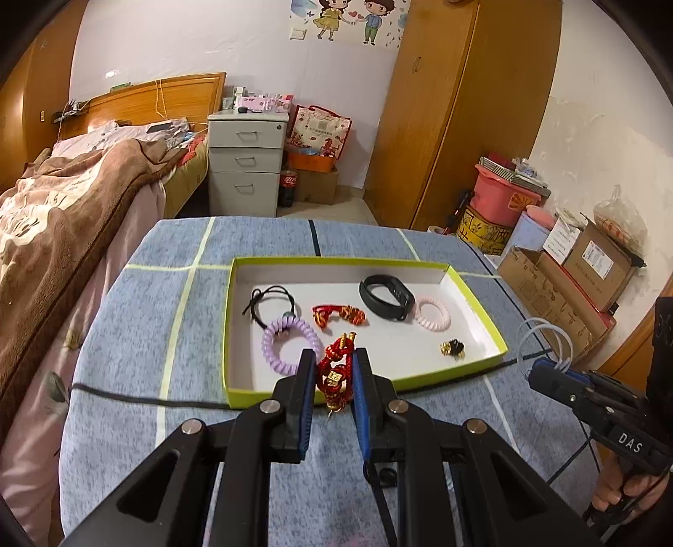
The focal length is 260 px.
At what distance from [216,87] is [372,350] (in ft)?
5.475

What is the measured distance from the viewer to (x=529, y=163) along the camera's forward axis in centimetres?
84.9

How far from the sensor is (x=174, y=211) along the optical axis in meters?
0.845

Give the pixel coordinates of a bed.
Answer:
[63, 202]

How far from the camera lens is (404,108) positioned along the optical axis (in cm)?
111.1

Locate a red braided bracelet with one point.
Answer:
[335,375]

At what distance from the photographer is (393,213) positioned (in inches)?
51.86

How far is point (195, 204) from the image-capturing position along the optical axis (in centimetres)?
127.7

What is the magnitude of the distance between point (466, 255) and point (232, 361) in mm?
421

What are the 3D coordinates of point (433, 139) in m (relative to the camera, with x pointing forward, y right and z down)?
(0.897, 0.426, -0.634)

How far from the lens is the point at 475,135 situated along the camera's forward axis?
83.7cm

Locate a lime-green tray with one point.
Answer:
(236,337)

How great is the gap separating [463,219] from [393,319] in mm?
1024

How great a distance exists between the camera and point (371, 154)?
163.4 cm

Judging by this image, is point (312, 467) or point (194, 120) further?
point (194, 120)

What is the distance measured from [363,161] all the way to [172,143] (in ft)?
4.124

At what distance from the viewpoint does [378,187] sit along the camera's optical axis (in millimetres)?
1519

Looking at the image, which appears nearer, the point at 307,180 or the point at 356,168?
the point at 307,180

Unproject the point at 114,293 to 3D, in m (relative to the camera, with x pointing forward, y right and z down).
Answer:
(0.216, -0.247, 0.004)

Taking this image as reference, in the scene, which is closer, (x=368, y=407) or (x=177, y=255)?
(x=368, y=407)

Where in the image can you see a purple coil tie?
[287, 346]
